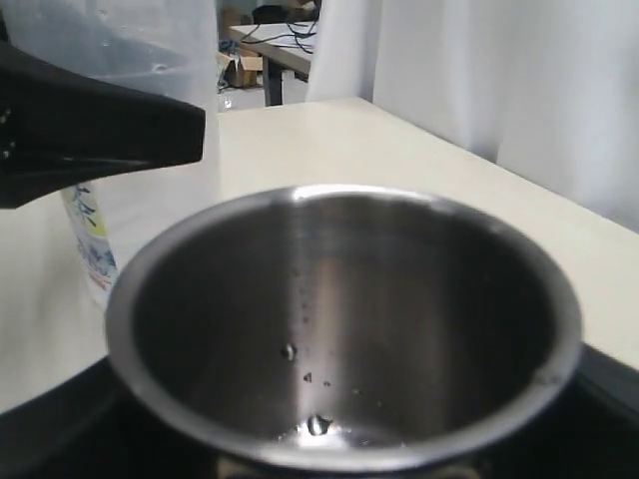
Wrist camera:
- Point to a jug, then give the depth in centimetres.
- column 130, row 60, 19.4 cm
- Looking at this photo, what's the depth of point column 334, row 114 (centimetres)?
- 56.4 cm
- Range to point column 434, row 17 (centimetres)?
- 47.4 cm
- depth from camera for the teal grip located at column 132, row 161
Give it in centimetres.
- There isn't a teal grip in this view.
